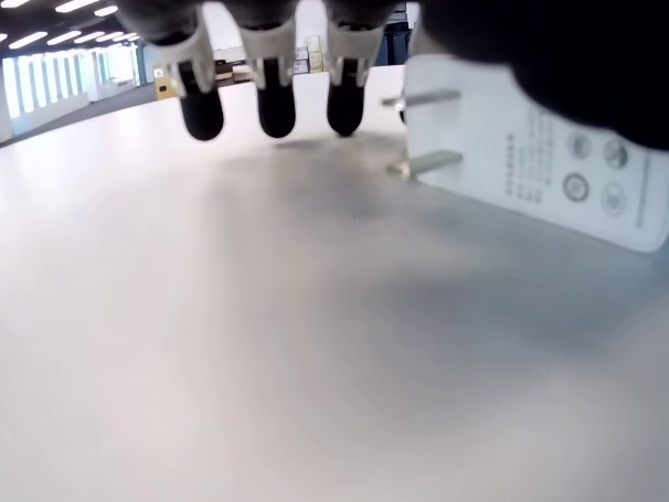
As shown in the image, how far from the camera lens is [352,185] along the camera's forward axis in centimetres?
10.7

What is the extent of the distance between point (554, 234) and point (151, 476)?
0.239 ft

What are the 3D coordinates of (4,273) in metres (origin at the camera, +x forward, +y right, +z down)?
(0.085, -0.078, 0.005)

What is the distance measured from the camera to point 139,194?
124 millimetres

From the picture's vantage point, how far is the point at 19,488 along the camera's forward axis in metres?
0.033

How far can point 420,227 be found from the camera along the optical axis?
0.270 feet

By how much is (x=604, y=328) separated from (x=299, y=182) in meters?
0.081

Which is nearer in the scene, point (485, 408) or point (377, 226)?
point (485, 408)

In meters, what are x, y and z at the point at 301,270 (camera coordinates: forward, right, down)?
(0.072, -0.005, 0.003)

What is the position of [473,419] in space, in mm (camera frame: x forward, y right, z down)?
(42, 14, 17)

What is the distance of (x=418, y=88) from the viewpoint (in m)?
0.091

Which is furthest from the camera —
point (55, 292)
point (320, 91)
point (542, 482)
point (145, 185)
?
point (320, 91)

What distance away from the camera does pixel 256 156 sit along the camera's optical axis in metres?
0.147

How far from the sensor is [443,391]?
46 mm

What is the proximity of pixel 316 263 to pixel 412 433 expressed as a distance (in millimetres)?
37

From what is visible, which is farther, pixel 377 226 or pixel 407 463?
pixel 377 226

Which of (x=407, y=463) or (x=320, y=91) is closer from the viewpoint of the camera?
(x=407, y=463)

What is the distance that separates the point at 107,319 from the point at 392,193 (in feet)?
0.209

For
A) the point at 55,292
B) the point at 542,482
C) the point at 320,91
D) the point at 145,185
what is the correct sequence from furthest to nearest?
the point at 320,91, the point at 145,185, the point at 55,292, the point at 542,482

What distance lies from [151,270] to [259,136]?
0.113 m

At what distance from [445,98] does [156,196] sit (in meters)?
0.079

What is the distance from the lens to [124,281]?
2.92 inches

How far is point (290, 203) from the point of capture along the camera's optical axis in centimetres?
10.0
